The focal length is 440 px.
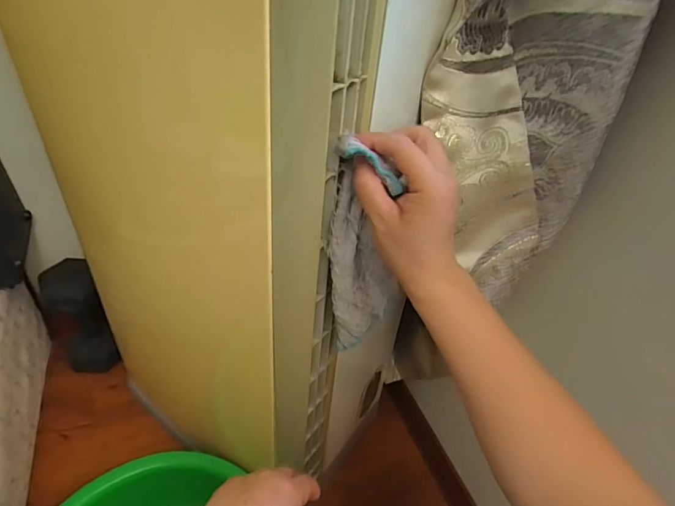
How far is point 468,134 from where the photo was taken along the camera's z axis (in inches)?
16.25

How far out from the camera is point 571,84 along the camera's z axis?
346mm

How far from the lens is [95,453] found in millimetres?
866

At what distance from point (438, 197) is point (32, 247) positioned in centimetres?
92.5

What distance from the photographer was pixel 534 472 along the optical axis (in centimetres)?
28.8

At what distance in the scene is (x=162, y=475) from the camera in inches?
26.35

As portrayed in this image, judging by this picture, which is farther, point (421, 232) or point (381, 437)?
point (381, 437)

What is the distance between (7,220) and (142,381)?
384 mm

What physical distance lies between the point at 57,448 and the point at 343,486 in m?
0.568

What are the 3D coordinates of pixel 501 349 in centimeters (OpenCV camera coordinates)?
(11.7, 6.9, 31.1)

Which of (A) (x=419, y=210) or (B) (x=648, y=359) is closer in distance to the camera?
(A) (x=419, y=210)

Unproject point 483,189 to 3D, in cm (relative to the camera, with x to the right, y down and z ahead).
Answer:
(13.8, -6.0, 41.0)

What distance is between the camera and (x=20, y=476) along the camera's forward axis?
0.748 metres

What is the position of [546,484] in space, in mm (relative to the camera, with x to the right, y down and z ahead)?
(135, 150, 282)

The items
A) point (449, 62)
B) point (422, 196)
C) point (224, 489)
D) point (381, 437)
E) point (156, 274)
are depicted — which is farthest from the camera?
point (381, 437)

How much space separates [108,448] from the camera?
2.874 ft

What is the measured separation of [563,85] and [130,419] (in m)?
0.975

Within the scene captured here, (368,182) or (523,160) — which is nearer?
(368,182)

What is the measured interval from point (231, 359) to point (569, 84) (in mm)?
613

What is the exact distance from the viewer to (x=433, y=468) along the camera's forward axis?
2.881 ft

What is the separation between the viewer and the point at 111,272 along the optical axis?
2.385 ft

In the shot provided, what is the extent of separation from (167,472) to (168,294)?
0.277m

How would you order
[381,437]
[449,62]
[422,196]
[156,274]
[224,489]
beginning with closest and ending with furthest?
[422,196], [224,489], [449,62], [156,274], [381,437]
